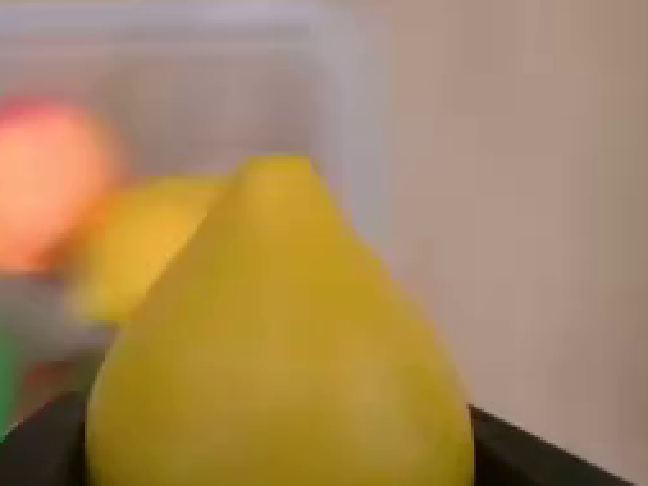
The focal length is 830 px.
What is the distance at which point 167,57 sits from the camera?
0.221 metres

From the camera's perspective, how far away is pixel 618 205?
0.277m

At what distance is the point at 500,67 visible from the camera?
28.3cm

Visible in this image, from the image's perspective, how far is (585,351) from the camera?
0.269m

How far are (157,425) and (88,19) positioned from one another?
0.161m

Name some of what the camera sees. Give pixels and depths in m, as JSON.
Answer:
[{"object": "yellow lemon", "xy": [277, 431], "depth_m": 0.076}]

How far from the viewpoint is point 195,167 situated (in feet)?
0.909

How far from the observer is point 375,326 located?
0.275 feet

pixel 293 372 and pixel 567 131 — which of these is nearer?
pixel 293 372

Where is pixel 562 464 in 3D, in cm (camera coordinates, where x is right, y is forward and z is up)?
(2.4, 9.0, -2.3)

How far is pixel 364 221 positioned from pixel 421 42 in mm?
62

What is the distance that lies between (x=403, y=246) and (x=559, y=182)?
52 millimetres

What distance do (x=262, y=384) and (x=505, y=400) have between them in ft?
0.663

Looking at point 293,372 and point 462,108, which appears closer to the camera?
point 293,372

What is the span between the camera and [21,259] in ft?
0.747

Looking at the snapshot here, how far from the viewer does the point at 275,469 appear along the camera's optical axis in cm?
7.5

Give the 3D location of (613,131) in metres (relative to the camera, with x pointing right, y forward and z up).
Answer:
(0.088, 0.280, 0.034)

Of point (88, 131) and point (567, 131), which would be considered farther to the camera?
point (567, 131)
